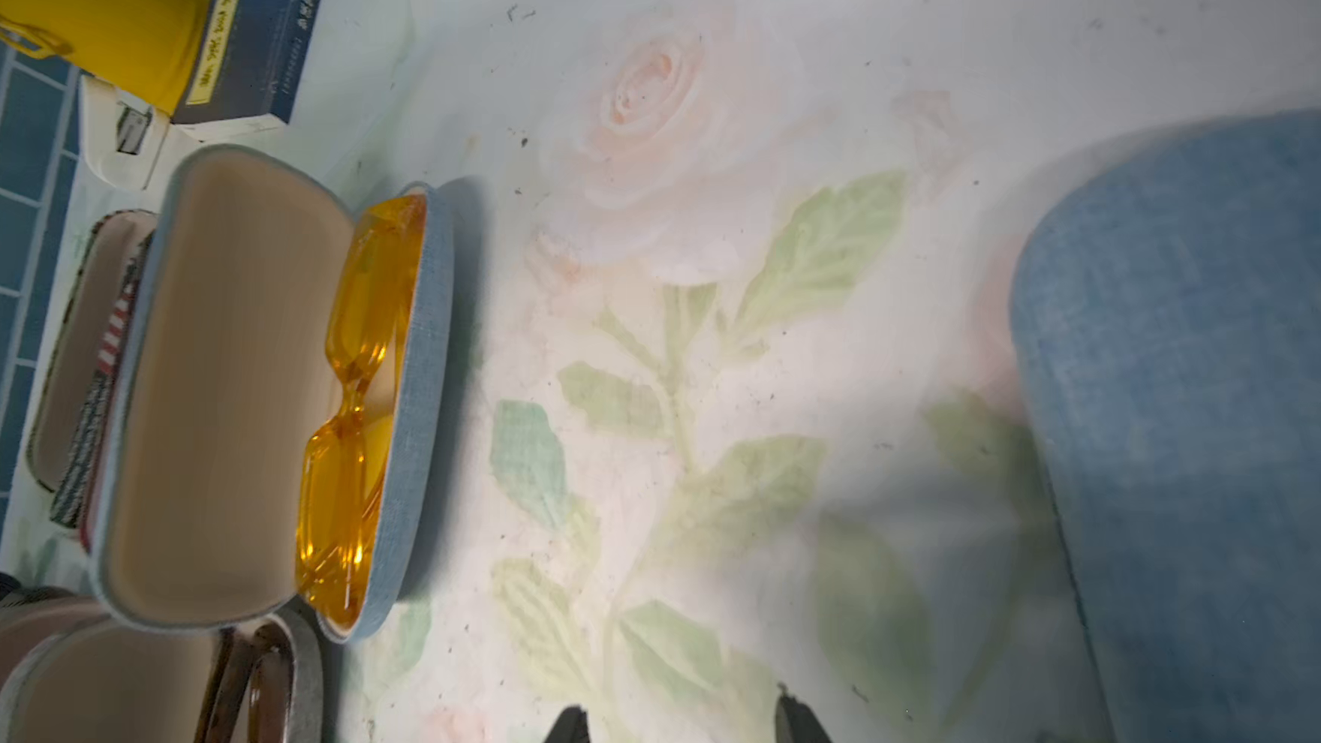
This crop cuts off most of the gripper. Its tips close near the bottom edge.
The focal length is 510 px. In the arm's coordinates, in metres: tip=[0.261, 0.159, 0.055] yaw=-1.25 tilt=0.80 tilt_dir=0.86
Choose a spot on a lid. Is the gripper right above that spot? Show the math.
Lid: pixel (226, 393)
Where the gripper would land: (760, 667)
Gap right in the picture ≈ -0.169 m
Gap up in the picture ≈ 0.077 m
Picture right, in the arm's axes = (cos(yaw), sin(yaw)) = (cos(-1.25), sin(-1.25)) = (0.315, -0.949)
Picture up, in the arm's axes = (-sin(yaw), cos(yaw)) = (0.949, 0.315)
Move = gap right × picture right + gap up × picture up = -0.169 × (0.315, -0.949) + 0.077 × (0.949, 0.315) = (0.020, 0.185) m
Target = tip + move = (0.261, 0.159) + (0.020, 0.185) = (0.281, 0.344) m
Distance to move = √(0.020² + 0.185²) = 0.186 m
Lined up (within 0.02 m)? 0.186 ≥ 0.02, so no
